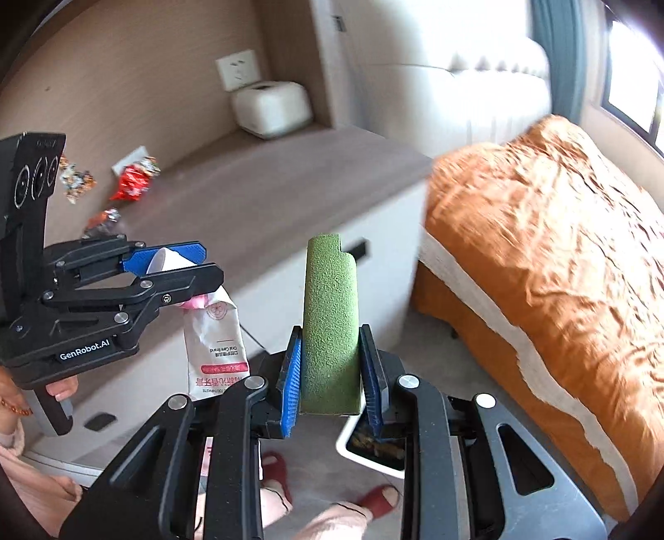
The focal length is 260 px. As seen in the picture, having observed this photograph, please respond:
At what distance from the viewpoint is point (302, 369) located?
0.325ft

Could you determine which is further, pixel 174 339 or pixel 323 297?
pixel 174 339

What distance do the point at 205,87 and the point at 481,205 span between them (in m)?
0.750

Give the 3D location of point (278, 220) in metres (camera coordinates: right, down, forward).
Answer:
(-0.057, -0.056, 0.267)

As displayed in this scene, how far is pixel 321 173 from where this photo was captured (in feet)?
1.029

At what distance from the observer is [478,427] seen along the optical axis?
0.055 meters

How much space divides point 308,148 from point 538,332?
614 millimetres

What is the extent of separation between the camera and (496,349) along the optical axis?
0.600 metres

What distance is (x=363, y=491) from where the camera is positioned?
63.2 cm

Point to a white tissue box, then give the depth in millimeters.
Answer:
[272,108], 366 millimeters

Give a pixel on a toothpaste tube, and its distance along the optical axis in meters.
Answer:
[216,337], 0.139 meters

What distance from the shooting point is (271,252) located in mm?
240

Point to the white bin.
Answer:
(374, 447)

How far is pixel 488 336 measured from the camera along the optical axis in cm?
61.0

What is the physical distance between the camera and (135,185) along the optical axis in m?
0.375

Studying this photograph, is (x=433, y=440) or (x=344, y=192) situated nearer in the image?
(x=433, y=440)

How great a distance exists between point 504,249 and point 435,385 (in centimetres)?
56.9

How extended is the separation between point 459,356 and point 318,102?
96.0cm

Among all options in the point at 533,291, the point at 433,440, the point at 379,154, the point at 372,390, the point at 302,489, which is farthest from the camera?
the point at 302,489

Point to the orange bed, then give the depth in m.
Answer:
(540, 233), 0.517 m

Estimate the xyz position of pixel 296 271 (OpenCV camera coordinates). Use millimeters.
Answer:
(-38, -2, 277)
